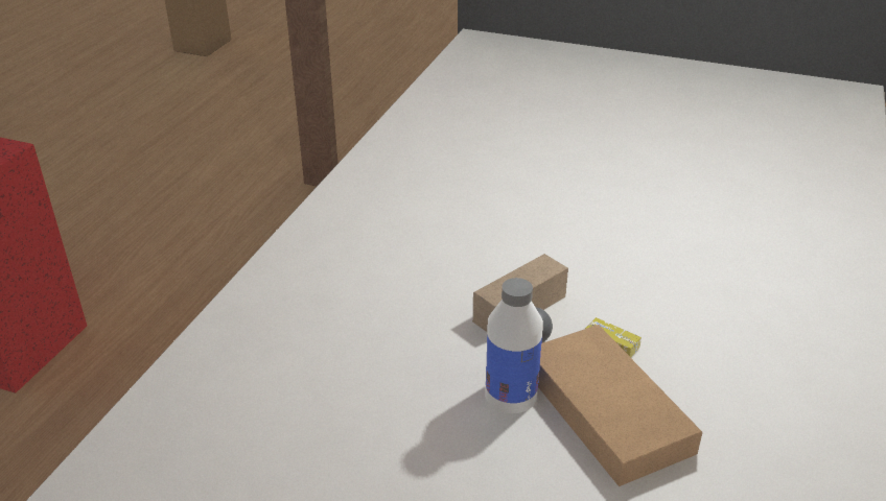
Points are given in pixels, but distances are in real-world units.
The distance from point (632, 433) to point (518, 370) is 5 in.
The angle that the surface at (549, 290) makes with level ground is 90°.
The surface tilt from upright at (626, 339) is 89°.
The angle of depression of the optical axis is 35°.
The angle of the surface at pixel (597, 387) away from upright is 90°.
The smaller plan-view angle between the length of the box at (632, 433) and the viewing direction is 26°.
